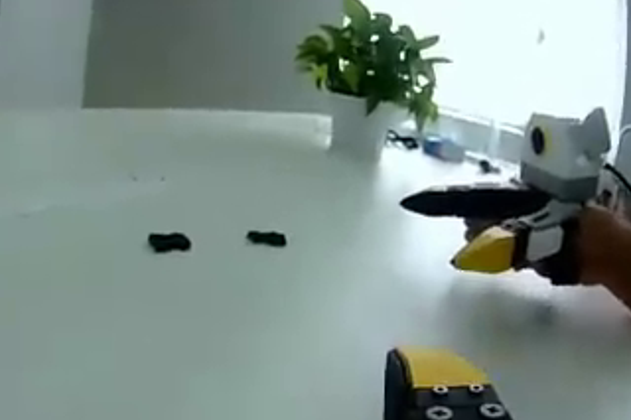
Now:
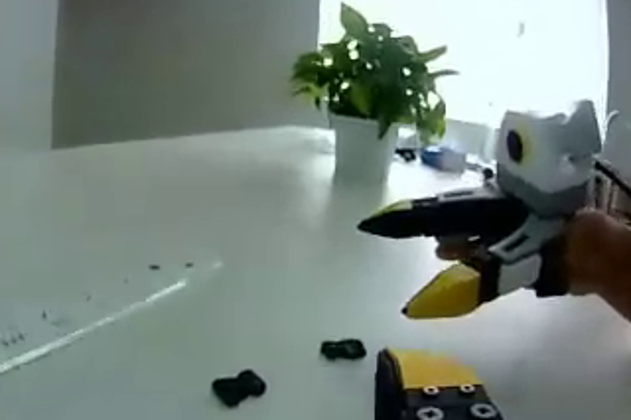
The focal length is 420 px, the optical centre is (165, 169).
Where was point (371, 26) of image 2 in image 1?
[373, 15]
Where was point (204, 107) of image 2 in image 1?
[229, 92]
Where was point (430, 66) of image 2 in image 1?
[424, 52]
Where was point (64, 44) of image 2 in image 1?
[99, 24]
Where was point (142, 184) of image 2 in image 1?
[147, 135]
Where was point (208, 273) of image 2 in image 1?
[179, 189]
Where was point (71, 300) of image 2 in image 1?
[64, 192]
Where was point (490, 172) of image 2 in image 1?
[487, 165]
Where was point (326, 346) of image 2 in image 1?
[256, 237]
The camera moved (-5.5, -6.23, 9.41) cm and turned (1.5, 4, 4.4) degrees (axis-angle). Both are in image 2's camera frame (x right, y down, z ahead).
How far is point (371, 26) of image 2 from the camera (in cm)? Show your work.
Same point in image 1: (373, 15)
Lens distortion: too large to triangulate
Depth ≈ 83.1 cm
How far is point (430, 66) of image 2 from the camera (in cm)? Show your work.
Same point in image 1: (424, 52)
Lens distortion: too large to triangulate
Depth ≈ 74.6 cm
